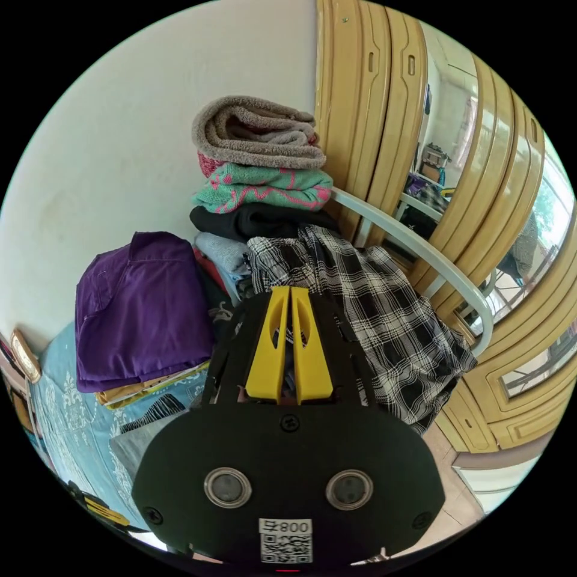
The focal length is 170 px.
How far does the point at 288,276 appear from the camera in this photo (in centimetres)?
28.3

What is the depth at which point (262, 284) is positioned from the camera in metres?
0.264
